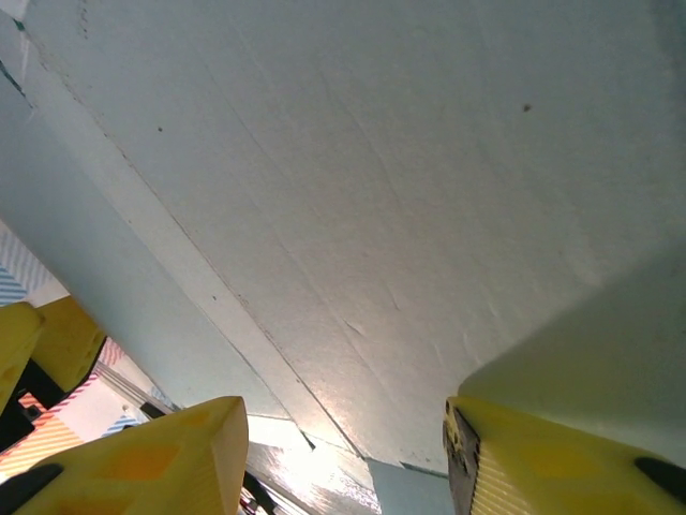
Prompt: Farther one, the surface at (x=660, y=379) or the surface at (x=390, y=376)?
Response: The surface at (x=390, y=376)

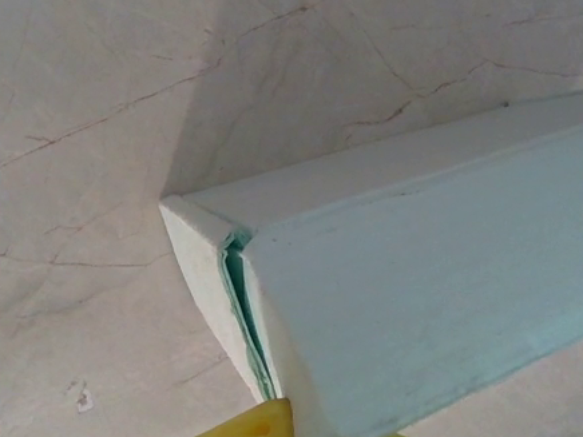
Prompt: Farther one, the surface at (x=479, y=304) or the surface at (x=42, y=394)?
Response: The surface at (x=42, y=394)

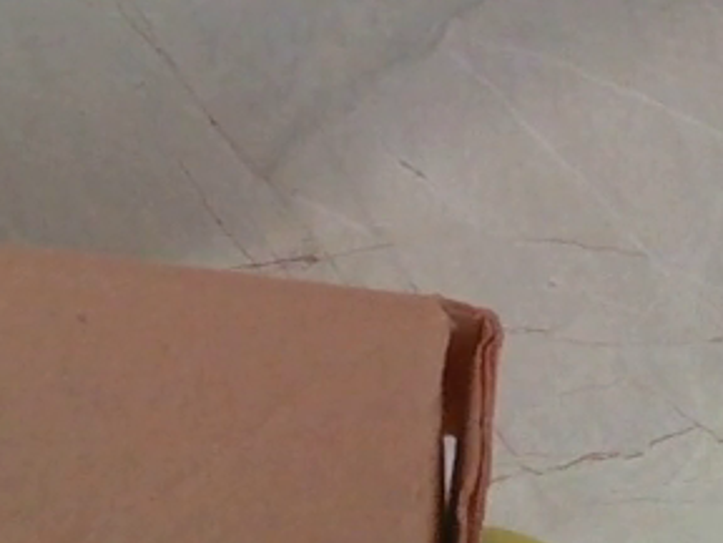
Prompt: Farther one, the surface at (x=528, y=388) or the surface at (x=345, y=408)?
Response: The surface at (x=528, y=388)

